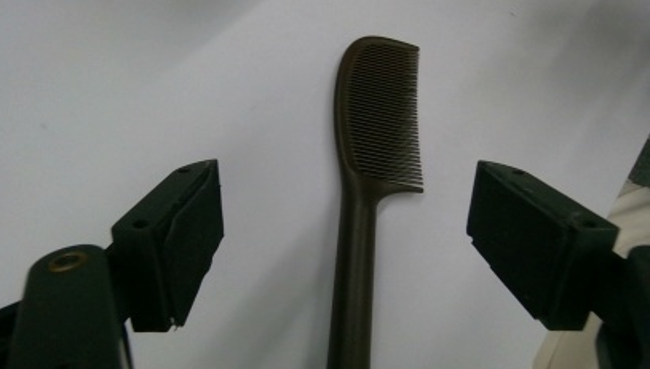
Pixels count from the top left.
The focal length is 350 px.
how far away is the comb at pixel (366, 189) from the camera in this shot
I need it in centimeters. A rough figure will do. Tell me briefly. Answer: 18 centimetres from the camera.
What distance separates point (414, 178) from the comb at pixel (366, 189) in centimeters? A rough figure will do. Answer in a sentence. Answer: My estimate is 3 centimetres.
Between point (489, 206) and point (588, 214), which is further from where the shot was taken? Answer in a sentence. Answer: Point (489, 206) is farther.
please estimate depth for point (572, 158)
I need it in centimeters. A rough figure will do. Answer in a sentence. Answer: It's about 22 centimetres away.
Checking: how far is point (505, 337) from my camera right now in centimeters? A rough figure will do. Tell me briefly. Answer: Maybe 17 centimetres.
